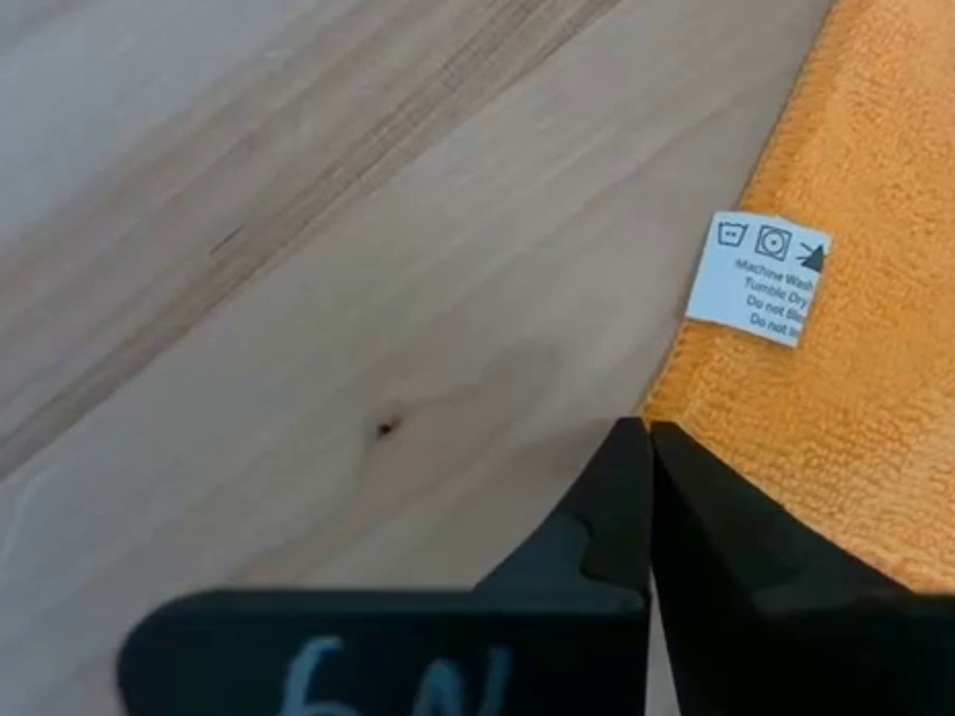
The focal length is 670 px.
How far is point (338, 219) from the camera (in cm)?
9.1
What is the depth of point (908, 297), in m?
0.114
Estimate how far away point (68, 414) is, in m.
0.084
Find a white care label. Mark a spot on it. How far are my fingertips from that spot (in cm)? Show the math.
Where the fingertips would meet: pixel (640, 475), depth: about 10.9 cm
White care label: pixel (760, 278), depth: about 10.4 cm
Ahead = object depth - fingertip depth = 10.4 - 10.9 = -0.5 cm
Right of the fingertips: about 1.8 cm
Down from the fingertips: about -3.1 cm
Total distance = sqrt(ahead^2 + right^2 + down^2) = sqrt((-0.5)^2 + 1.8^2 + (-3.1)^2) = 3.6 cm
